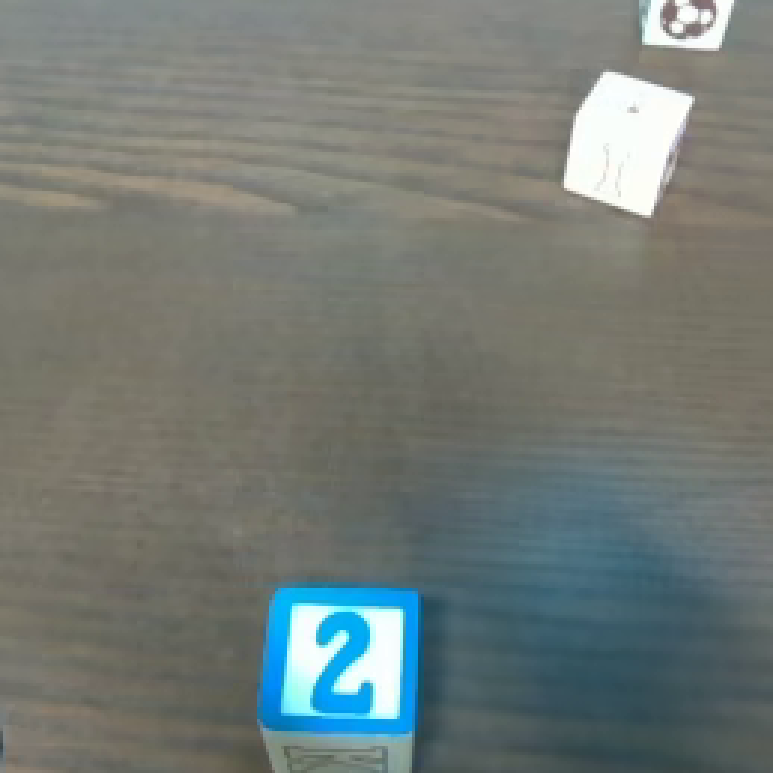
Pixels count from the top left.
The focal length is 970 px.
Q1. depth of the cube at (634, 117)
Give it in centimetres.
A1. Approx. 29.7 cm

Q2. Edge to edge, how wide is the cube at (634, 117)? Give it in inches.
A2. Approx. 1.3 in

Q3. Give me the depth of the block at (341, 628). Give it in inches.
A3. Approx. 7.5 in

